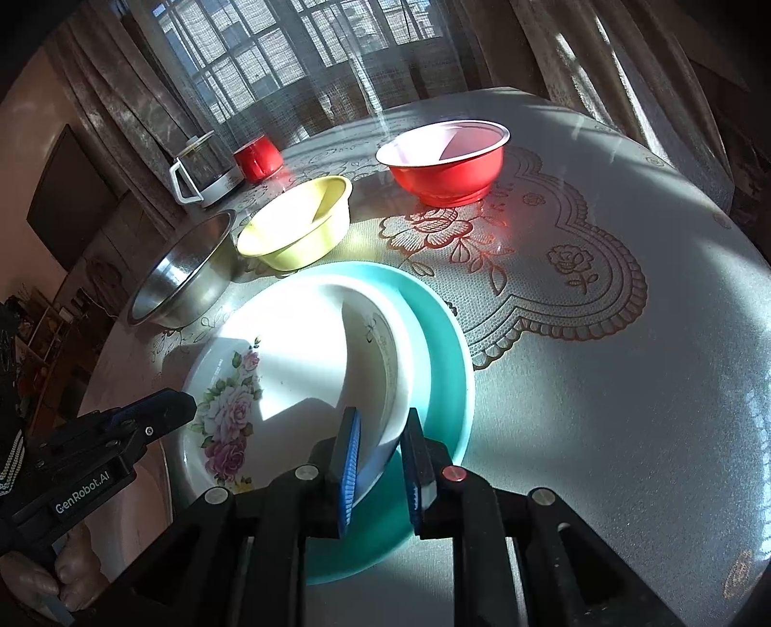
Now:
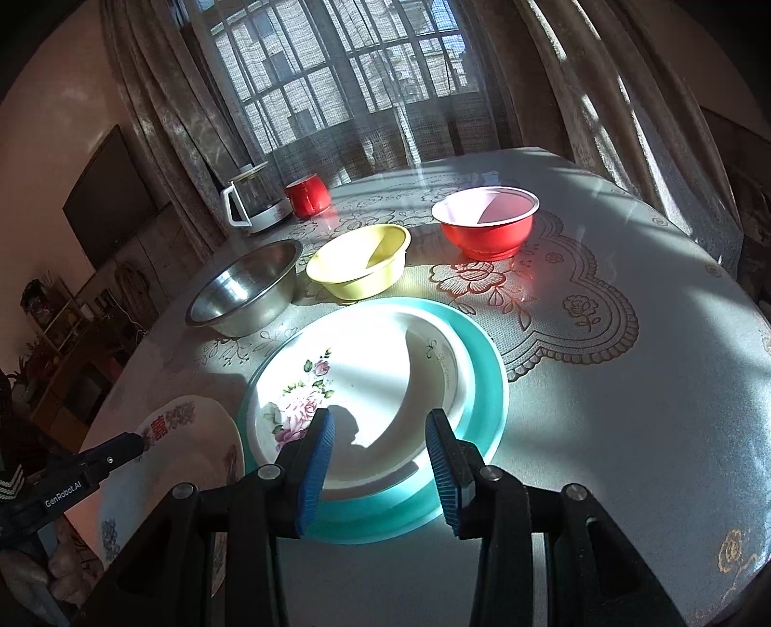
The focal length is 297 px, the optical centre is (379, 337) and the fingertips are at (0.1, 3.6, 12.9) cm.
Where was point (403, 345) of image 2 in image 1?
[339, 326]
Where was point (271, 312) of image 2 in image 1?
[209, 294]
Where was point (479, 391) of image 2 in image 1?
[435, 387]
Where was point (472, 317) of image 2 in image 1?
[428, 281]
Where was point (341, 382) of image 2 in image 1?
[271, 379]
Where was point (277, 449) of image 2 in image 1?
[208, 467]
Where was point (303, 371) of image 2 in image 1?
[232, 367]
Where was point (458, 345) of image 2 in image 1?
[399, 327]
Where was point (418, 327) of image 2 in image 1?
[355, 302]
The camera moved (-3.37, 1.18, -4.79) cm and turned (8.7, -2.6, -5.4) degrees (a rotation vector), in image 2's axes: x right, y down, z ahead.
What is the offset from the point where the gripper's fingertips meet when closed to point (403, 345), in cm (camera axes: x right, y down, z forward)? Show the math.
In image 1: (339, 326)
Lens distortion: small
Corrected for the turn = (339, 326) rotated by (-8.7, 2.6, 5.4) degrees = (352, 368)
Parallax in x = 352 − 403 = -51 px
Pixels from centre = 352 − 379 = -27 px
Depth = (focal length × move right − pixels from centre × move ahead) / parallax = (297 × (-3.37) − (-27) × (-4.79)) / (-51) = (-1000.89 − 129.33) / (-51) = -1130.22 / (-51) = 22.2 cm
Right of the camera = (x − centre x) × depth / focal length = (403 − 379) × 22.2 / 297 = 1.8 cm
Down from the camera = (y − centre y) × depth / focal length = (345 − 337) × 22.2 / 297 = 0.6 cm
Offset = (right, down, depth) − fingertips = (1.8, 0.6, 22.2) − (0.1, 3.6, 12.9) = (1.7, -3.0, 9.3) cm
Is that point where the fingertips would close? no
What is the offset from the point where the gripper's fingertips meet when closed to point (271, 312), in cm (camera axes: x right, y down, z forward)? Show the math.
In image 1: (209, 294)
Lens distortion: too large to triangulate
Depth by eye ≈ 31.8 cm
Right of the camera ≈ -12.2 cm
Down from the camera ≈ -2.8 cm
Offset = (right, down, depth) − fingertips = (-12.2, -2.8, 31.8) − (0.1, 3.6, 12.9) = (-12.3, -6.4, 18.9) cm
Is that point where the fingertips would close? no
